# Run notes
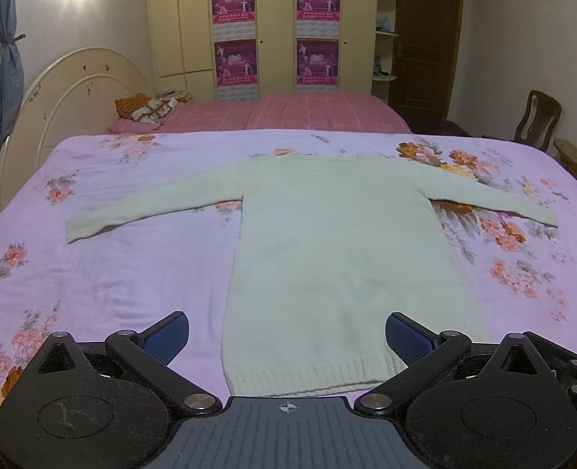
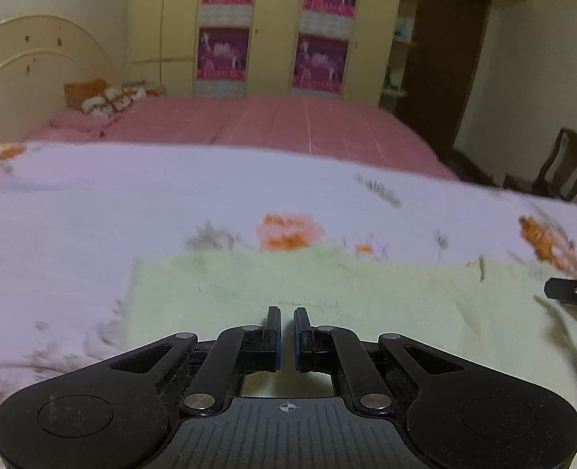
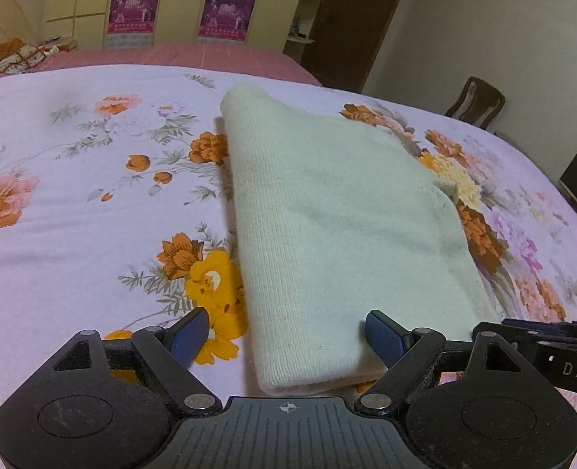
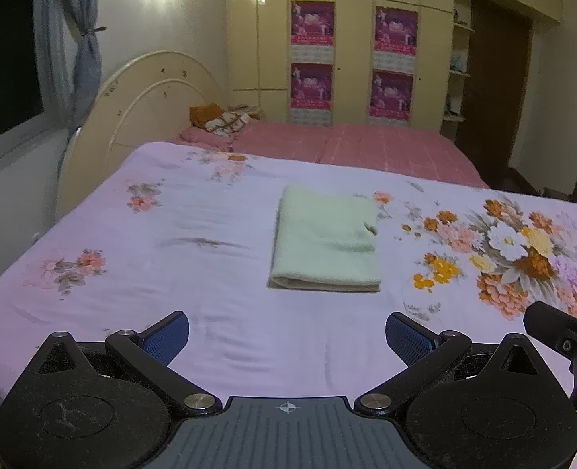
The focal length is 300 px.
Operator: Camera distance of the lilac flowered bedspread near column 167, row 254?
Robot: 0.553 m
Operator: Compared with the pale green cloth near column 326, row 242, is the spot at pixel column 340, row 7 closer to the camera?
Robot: no
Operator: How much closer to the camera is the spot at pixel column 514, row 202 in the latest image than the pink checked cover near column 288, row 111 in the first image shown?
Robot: 1.029 m
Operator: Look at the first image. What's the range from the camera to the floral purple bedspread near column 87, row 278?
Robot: 0.328 m
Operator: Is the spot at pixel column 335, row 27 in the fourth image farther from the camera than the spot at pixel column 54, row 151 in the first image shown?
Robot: yes
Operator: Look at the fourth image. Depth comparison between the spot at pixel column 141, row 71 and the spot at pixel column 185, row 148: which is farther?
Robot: the spot at pixel column 141, row 71
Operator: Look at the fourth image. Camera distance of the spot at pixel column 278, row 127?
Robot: 2.231 m
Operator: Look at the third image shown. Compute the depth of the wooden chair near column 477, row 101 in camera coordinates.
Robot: 1.825 m
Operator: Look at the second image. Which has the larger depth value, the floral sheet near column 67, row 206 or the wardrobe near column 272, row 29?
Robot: the wardrobe
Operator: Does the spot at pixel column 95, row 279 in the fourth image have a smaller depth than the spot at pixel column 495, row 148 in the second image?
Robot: yes
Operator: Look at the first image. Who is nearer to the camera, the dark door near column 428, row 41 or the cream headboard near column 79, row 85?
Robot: the cream headboard
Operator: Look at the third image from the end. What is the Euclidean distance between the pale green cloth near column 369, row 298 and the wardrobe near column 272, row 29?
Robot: 2.256 m
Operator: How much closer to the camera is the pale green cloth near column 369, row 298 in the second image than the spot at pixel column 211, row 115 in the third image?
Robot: 0.130 m
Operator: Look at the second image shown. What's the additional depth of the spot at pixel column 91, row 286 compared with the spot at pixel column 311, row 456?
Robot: 0.118 m
